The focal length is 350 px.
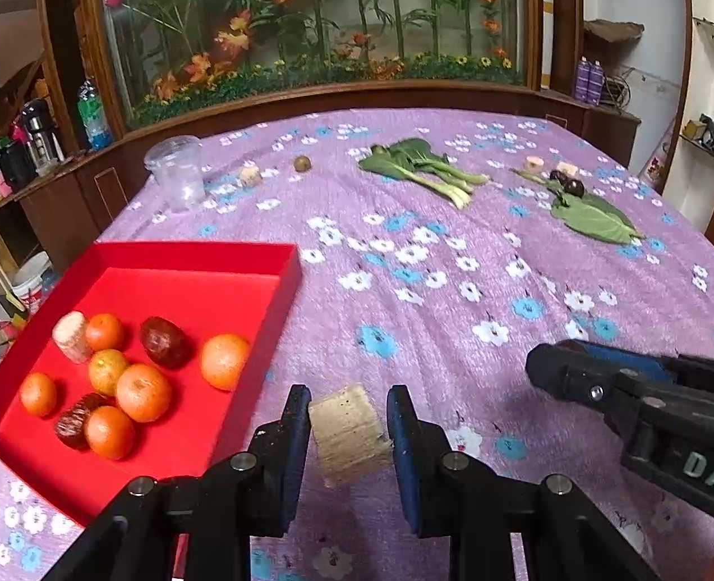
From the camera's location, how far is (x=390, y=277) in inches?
10.69

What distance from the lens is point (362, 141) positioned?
54.2 centimetres

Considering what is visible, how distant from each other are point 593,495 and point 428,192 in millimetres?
337

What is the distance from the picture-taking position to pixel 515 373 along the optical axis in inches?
7.82

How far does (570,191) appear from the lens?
36.7 centimetres

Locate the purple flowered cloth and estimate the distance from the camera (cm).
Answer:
[463,353], 21.5 cm

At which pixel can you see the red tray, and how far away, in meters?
(193,252), 0.277 meters

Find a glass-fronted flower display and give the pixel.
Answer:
[316, 5]

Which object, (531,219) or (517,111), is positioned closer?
(531,219)

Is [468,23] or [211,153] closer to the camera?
[211,153]

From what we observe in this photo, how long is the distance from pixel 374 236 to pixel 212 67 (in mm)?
1239

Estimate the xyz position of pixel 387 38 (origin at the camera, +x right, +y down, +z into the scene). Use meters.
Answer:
(0.126, -1.013, 1.113)

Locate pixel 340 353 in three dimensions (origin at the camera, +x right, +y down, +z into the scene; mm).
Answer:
(-11, 41, 221)

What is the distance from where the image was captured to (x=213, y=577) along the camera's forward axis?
4.0 cm

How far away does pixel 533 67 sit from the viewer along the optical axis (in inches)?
44.82

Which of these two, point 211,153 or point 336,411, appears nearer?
point 336,411

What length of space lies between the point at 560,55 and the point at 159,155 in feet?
5.700

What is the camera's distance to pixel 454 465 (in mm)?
74

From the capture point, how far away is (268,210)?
14.79 inches

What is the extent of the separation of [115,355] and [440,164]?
41.2cm
